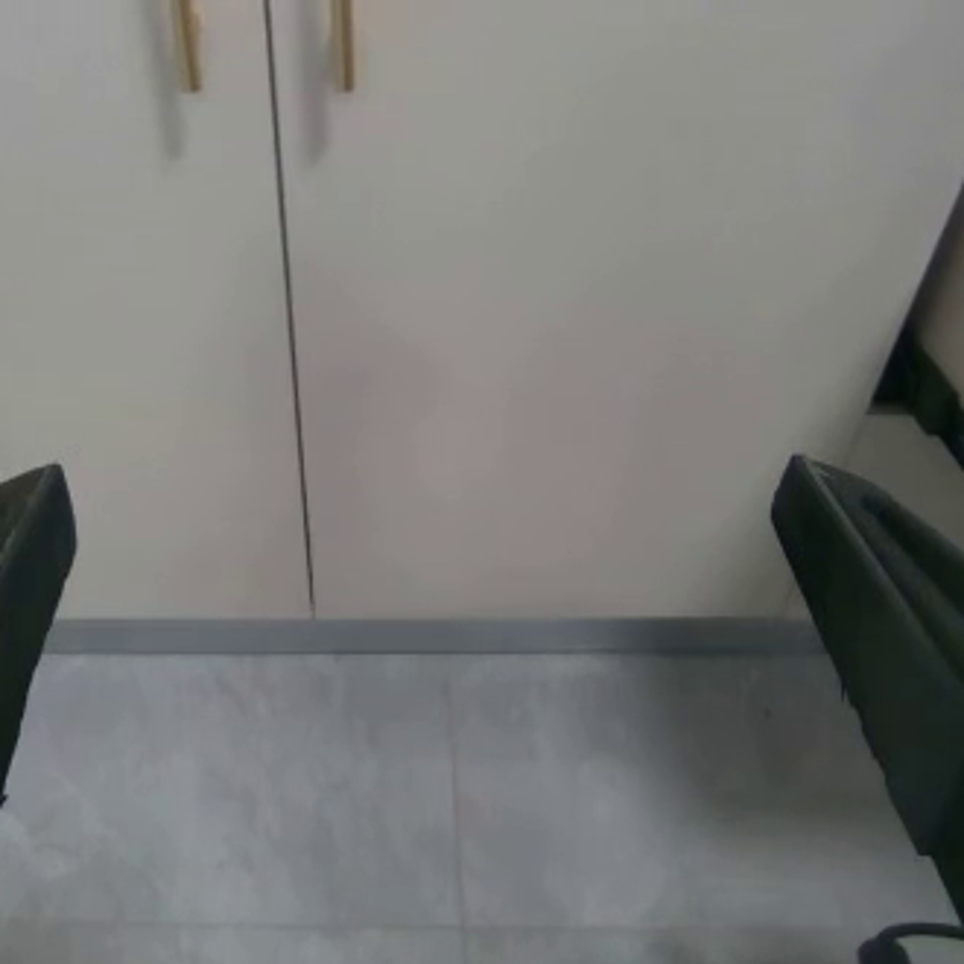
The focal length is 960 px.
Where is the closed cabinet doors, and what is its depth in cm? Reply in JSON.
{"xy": [305, 293], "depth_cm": 61.3}
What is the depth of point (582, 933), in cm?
75.8
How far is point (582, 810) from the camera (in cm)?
84.1
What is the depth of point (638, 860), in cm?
80.3
